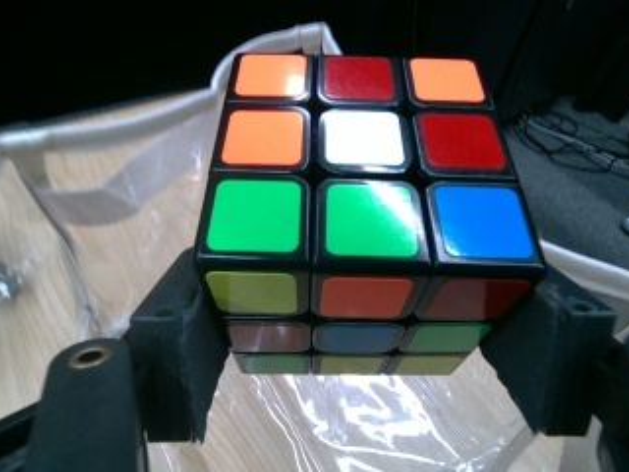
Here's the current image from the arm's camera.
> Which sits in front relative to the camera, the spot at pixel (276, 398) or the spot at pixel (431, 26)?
The spot at pixel (276, 398)
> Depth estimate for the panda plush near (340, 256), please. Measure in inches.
I can't answer that: there isn't a panda plush in the photo.
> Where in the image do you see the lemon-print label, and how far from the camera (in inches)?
I can't answer that: there isn't a lemon-print label in the photo.
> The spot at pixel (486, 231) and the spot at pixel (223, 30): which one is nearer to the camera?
The spot at pixel (486, 231)
